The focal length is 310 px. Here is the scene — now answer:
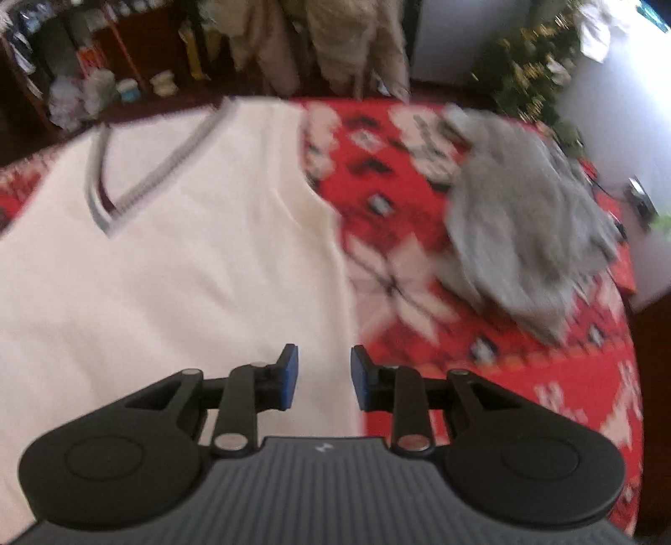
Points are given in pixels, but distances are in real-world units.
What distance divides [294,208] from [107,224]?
0.594 ft

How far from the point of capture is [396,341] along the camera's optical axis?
0.643 feet

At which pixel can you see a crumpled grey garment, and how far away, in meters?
(524,235), 0.198 meters

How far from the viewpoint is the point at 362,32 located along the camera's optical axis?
62.4 cm

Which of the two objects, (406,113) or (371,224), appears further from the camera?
(406,113)

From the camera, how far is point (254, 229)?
0.23 meters

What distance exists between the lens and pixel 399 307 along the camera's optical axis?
207mm

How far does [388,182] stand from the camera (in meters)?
0.26

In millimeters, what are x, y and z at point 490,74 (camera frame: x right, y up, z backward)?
(707, 861, -980)

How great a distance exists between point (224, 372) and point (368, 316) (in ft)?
0.33

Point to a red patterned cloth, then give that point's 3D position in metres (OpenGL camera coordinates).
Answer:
(390, 189), at (0.056, 0.075, -0.255)

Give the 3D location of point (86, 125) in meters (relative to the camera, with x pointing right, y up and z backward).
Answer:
(-1.369, 0.870, -1.236)

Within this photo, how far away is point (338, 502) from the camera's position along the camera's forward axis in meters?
0.04

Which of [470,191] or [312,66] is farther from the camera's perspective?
[312,66]

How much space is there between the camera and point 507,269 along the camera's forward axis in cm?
19.4

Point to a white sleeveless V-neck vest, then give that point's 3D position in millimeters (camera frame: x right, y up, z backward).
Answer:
[168,260], at (-120, 12, -218)

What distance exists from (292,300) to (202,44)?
146.6 centimetres

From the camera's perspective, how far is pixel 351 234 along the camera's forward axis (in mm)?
234

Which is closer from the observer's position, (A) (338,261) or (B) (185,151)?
(A) (338,261)

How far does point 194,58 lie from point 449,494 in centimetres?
162.5
